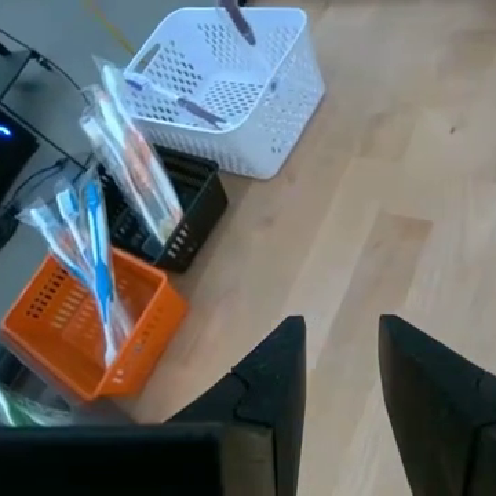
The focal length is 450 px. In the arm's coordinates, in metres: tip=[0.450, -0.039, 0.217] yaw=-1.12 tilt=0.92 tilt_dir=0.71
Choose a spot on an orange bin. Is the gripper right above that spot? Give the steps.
Orange bin: pixel (53, 331)
Spot straight below the gripper: (418, 443)
Error right in the image ≈ -0.340 m
Error up in the image ≈ 0.115 m
Image right, in the arm's axes = (cos(yaw), sin(yaw)) = (cos(-1.12), sin(-1.12)) = (0.436, -0.900)
Image up, in the arm's axes = (-sin(yaw), cos(yaw)) = (0.900, 0.436)
Move = error right · image right + error up · image up = -0.340 · (0.436, -0.900) + 0.115 · (0.900, 0.436) = (-0.045, 0.356) m
Goal = tip + move = (0.450, -0.039) + (-0.045, 0.356) = (0.405, 0.317) m
Length of the move = √((-0.045)² + 0.356²) = 0.359 m
Lined up (within 0.02 m)? 0.359 ≥ 0.02, so no
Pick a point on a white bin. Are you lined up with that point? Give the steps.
White bin: pixel (270, 104)
Spot straight below the gripper: (418, 443)
Error right in the image ≈ -0.085 m
Error up in the image ≈ 0.268 m
Image right, in the arm's axes = (cos(yaw), sin(yaw)) = (cos(-1.12), sin(-1.12)) = (0.436, -0.900)
Image up, in the arm's axes = (-sin(yaw), cos(yaw)) = (0.900, 0.436)
Move = error right · image right + error up · image up = -0.085 · (0.436, -0.900) + 0.268 · (0.900, 0.436) = (0.204, 0.193) m
Goal = tip + move = (0.450, -0.039) + (0.204, 0.193) = (0.654, 0.154) m
Length of the move = √(0.204² + 0.193²) = 0.281 m
Lined up (within 0.02 m)? 0.281 ≥ 0.02, so no
